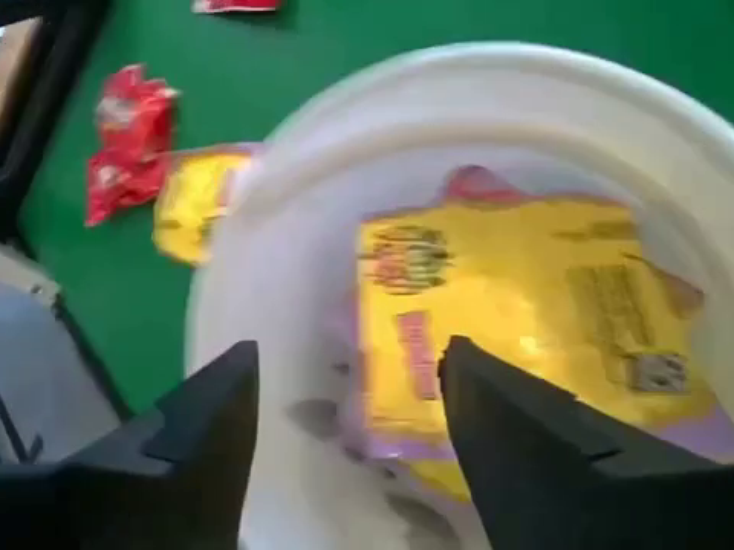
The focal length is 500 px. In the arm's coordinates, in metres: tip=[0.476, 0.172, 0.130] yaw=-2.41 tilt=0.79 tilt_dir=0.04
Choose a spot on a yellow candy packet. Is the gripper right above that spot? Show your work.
Yellow candy packet: pixel (193, 200)
Going straight down, the gripper lands at: (406, 355)
Offset right in the image: about -0.186 m
Offset up in the image: about 0.086 m
Image right, in the arm's axes = (cos(yaw), sin(yaw)) = (cos(-2.41), sin(-2.41)) = (-0.744, -0.668)
Image up, in the arm's axes = (-sin(yaw), cos(yaw)) = (0.668, -0.744)
Move = offset right * image right + offset up * image up = -0.186 * (-0.744, -0.668) + 0.086 * (0.668, -0.744) = (0.196, 0.060) m
New position = tip + move = (0.476, 0.172) + (0.196, 0.060) = (0.672, 0.232) m
Distance to move = sqrt(0.196^2 + 0.060^2) = 0.205 m
Lined up (within 0.02 m)? 0.205 >= 0.02, so no
